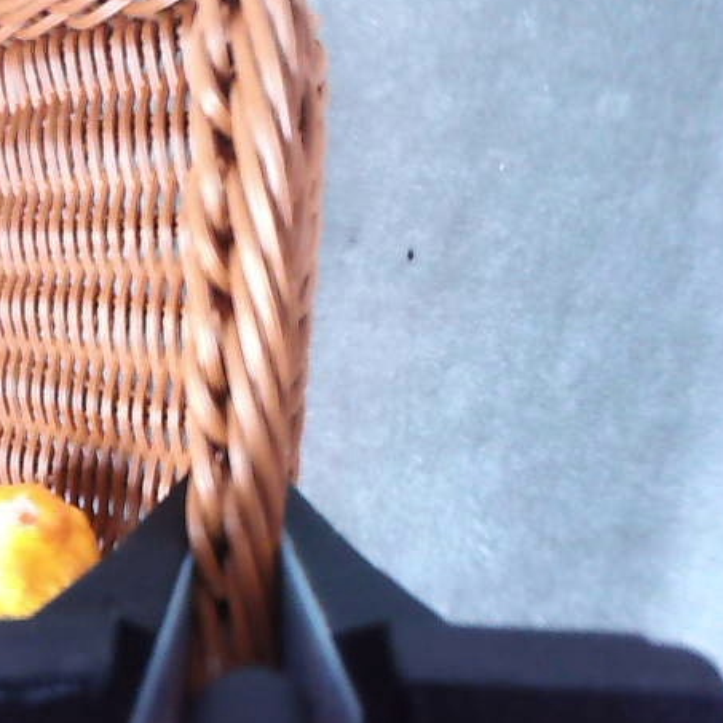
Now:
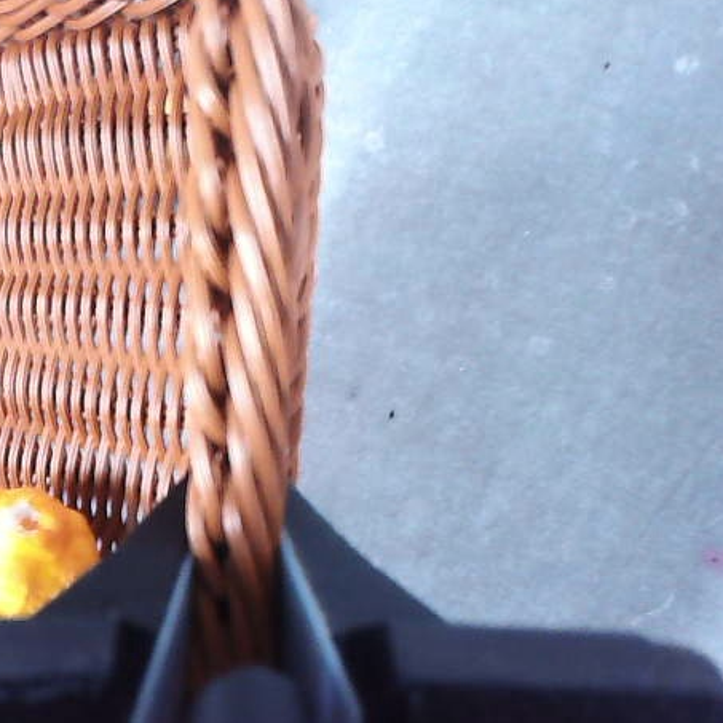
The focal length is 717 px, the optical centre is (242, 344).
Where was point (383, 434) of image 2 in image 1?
[404, 285]
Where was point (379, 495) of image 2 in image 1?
[409, 369]
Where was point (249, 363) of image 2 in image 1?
moved
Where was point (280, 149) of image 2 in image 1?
moved
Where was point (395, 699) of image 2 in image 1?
on the gripper
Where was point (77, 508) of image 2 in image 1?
moved
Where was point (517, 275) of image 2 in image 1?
[568, 12]
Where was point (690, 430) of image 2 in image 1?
out of view
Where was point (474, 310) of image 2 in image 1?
[511, 80]
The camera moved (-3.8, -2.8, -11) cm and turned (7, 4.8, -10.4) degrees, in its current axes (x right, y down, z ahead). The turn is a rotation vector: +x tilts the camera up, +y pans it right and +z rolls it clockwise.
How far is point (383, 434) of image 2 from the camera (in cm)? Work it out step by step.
Match in image 1: (404, 285)
Lens distortion: small
Without the rotation = (404, 285) rotated by (-7, -4.8, 10.4) degrees = (342, 397)
Shift in x = 342 - 383 = -41 px
Pixels from centre = 342 - 242 = 100 px
Depth = (focal length * move right - pixels from centre * move ahead) / shift = (717 * (-3.8) - 100 * (-11)) / (-41) = (-2724.6 - (-1100)) / (-41) = -1624.6 / (-41) = 39.6 cm
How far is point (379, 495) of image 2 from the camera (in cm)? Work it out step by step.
Match in image 1: (409, 369)
Lens distortion: small
Without the rotation = (409, 369) rotated by (-7, -4.8, 10.4) degrees = (334, 480)
Shift in x = 334 - 379 = -45 px
Pixels from centre = 334 - 242 = 92 px
Depth = (focal length * move right - pixels from centre * move ahead) / shift = (717 * (-3.8) - 92 * (-11)) / (-45) = (-2724.6 - (-1012)) / (-45) = -1712.6 / (-45) = 38.1 cm
